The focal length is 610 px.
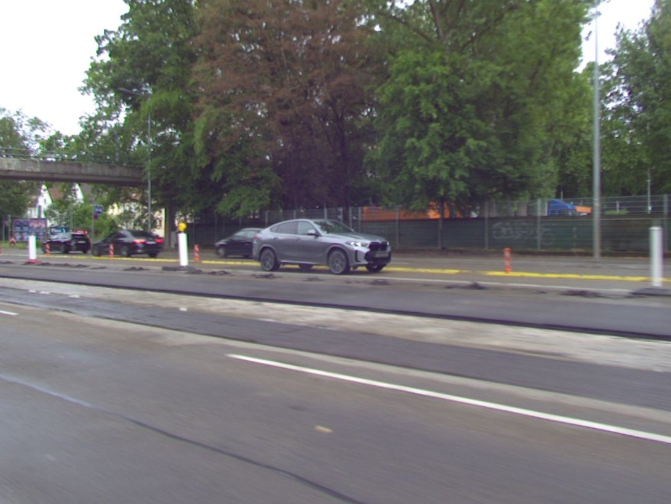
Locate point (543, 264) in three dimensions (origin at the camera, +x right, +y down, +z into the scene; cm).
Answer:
(790, 45, 2344)

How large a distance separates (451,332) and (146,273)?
688 inches

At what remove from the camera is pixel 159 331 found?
10.1 metres

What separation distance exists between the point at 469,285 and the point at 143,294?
837cm

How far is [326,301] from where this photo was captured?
12.7 meters

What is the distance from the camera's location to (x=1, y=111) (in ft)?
222

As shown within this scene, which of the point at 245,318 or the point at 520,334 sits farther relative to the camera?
the point at 245,318

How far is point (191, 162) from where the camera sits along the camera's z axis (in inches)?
1573

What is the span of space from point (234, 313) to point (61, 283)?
1096 centimetres

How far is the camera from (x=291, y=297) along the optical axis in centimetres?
1360

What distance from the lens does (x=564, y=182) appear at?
7941 centimetres

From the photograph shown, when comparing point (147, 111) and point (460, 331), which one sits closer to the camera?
point (460, 331)

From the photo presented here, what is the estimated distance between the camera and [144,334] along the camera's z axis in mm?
10027

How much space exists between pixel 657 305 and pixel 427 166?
55.0ft

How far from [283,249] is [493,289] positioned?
7.47 meters

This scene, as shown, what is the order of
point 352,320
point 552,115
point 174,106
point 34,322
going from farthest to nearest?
point 174,106 > point 552,115 > point 34,322 > point 352,320

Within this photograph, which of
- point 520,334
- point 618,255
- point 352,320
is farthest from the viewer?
point 618,255

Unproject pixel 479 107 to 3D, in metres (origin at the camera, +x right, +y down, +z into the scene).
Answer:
(6.73, -6.58, 28.49)

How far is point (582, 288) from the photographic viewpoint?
14122 mm

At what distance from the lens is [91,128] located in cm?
5020

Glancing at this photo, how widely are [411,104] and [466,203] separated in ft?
19.4

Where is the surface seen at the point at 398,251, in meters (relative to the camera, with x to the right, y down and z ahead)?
(3.29, -0.05, 31.95)

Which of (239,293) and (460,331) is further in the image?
(239,293)
